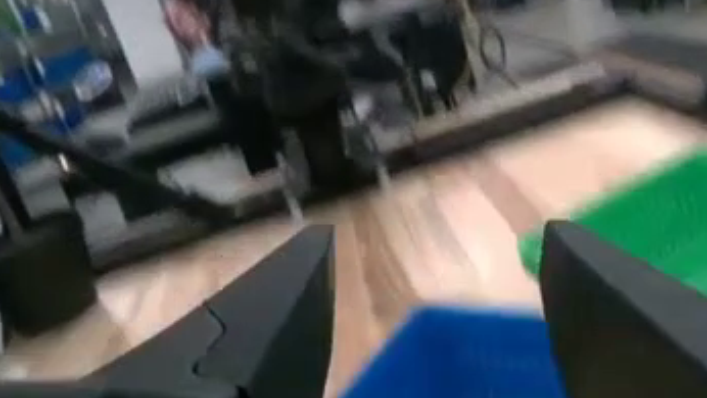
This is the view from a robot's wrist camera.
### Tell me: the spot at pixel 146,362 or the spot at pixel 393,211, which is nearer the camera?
the spot at pixel 146,362

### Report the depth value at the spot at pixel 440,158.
31.7 in

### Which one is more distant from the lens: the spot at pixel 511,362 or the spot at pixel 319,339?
the spot at pixel 511,362

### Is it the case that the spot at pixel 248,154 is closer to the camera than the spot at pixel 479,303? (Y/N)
N

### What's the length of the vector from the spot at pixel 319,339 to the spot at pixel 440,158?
28.7 in

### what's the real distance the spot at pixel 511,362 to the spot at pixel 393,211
12.4 in

